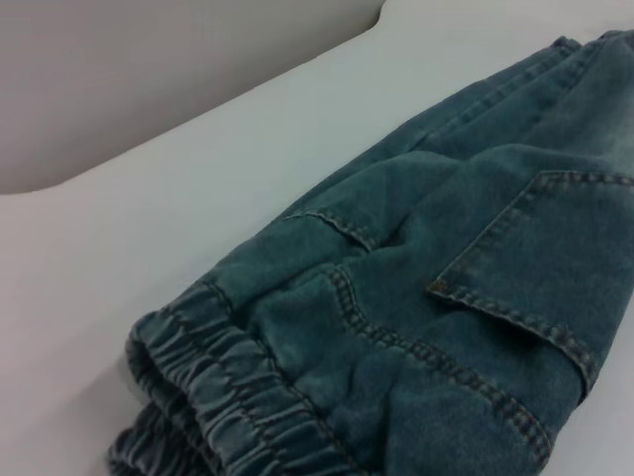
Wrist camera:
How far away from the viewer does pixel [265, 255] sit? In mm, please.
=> About 284 mm.
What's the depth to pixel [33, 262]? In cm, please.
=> About 32.2 cm.
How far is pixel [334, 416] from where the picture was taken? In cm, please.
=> About 22.8 cm.
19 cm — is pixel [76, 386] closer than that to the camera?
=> No.
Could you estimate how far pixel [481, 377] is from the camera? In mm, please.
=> About 241 mm.
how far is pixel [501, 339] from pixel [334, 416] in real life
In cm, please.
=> About 8.4 cm.
